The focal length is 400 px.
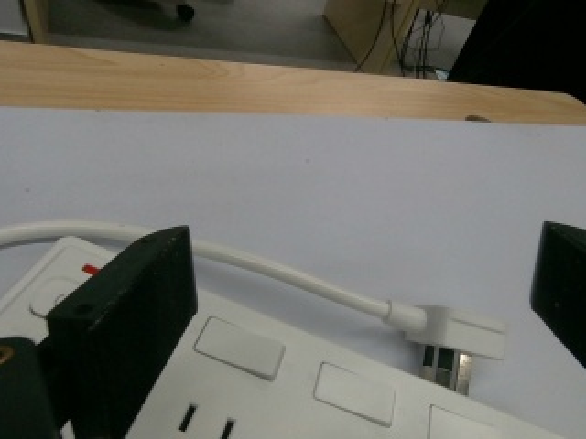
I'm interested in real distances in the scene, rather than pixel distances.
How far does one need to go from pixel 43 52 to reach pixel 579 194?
0.432 meters

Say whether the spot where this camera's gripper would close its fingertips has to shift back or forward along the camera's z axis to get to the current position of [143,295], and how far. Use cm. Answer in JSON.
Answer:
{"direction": "back", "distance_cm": 3.7}

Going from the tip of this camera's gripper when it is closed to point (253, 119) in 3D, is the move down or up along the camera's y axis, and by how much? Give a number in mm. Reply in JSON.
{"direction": "up", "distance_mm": 74}

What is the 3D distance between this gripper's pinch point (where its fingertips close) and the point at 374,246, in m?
0.115

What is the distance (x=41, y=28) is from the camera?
3.918 ft

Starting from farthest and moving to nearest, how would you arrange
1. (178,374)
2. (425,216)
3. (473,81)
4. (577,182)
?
(473,81)
(577,182)
(425,216)
(178,374)

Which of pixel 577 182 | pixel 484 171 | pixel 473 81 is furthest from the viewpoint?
pixel 473 81

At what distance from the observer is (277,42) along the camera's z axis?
1.703 m

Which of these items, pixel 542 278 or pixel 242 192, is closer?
pixel 542 278

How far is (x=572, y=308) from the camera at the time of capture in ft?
0.264

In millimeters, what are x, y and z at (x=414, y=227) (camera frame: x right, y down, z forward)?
(76, 5, 241)

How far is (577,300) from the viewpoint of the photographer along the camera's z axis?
7.9 centimetres

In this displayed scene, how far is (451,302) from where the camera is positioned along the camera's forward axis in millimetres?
212

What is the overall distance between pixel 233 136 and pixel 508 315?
7.64 inches

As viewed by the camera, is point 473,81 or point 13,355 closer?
point 13,355

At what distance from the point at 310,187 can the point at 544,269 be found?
0.530 ft

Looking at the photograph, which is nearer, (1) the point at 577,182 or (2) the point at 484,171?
(2) the point at 484,171

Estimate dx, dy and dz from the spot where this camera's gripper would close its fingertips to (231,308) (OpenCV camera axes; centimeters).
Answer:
(-4.1, 2.5, 3.7)

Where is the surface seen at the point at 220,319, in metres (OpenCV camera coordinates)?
(-0.026, 0.036, 0.146)

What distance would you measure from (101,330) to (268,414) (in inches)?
3.26

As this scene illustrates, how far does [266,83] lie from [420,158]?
14.5 centimetres

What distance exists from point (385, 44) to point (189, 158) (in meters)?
1.493

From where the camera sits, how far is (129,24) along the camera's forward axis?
148.6 centimetres

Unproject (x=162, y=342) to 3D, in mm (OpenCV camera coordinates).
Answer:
(-26, 25, 83)

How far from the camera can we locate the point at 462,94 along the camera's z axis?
1.423 feet

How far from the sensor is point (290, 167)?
0.246 meters

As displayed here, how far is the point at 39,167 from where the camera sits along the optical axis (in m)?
0.199
